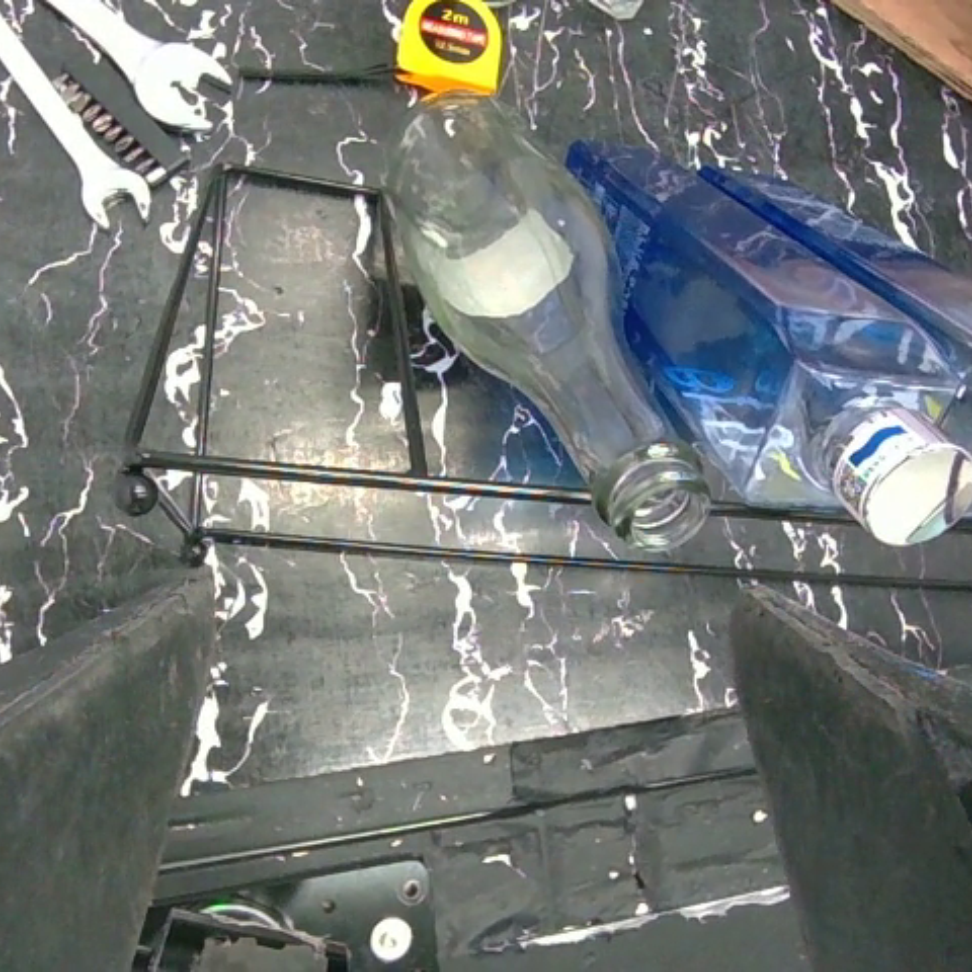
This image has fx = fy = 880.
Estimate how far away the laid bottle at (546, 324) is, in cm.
31.9
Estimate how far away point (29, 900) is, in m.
0.090
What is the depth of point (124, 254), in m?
0.441
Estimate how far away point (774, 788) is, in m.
0.127
